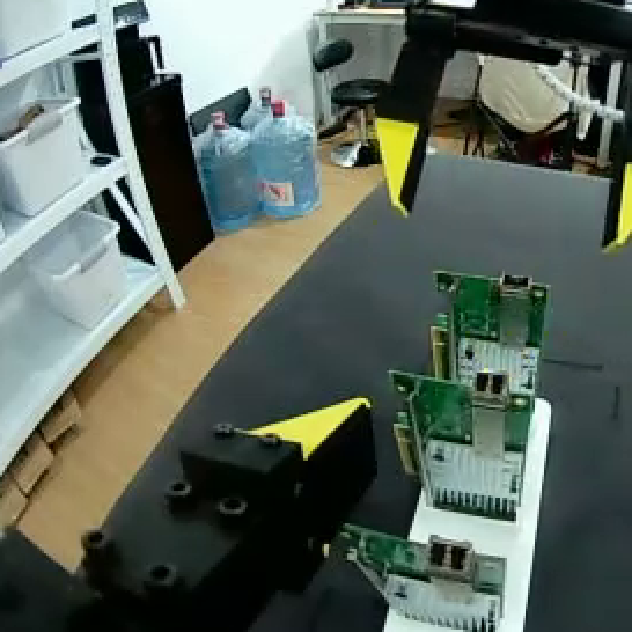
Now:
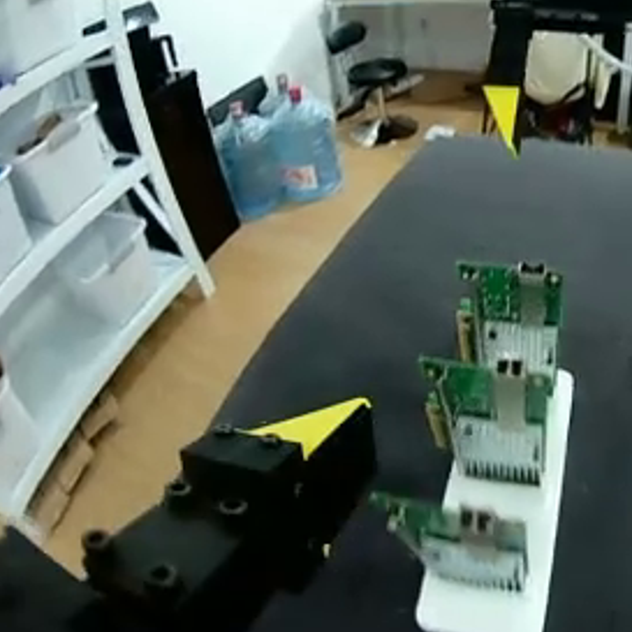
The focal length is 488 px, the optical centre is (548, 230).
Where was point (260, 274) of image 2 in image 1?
[230, 288]
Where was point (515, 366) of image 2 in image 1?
[495, 382]
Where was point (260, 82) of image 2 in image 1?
[244, 93]
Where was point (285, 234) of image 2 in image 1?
[258, 250]
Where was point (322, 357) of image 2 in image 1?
[286, 371]
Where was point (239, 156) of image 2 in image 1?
[218, 166]
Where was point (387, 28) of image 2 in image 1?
[374, 49]
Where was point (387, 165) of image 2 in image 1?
[365, 186]
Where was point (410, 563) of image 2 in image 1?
[373, 599]
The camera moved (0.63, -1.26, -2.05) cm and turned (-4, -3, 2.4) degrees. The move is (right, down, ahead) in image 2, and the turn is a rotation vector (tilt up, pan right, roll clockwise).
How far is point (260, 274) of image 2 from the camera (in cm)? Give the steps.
Match in image 1: (230, 288)
Lens distortion: too large to triangulate
Depth ≈ 155.6 cm
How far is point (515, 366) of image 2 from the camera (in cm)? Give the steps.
Match in image 1: (495, 382)
Lens distortion: too large to triangulate
Depth ≈ 22.8 cm
